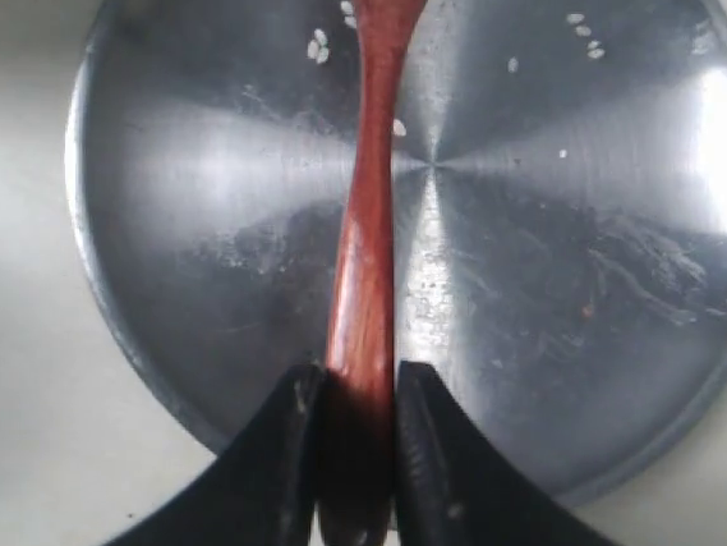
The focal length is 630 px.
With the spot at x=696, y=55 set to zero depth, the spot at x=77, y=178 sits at -0.029 m.
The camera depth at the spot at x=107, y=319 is 0.159 m.
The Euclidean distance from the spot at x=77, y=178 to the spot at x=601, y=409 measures 0.155 m.
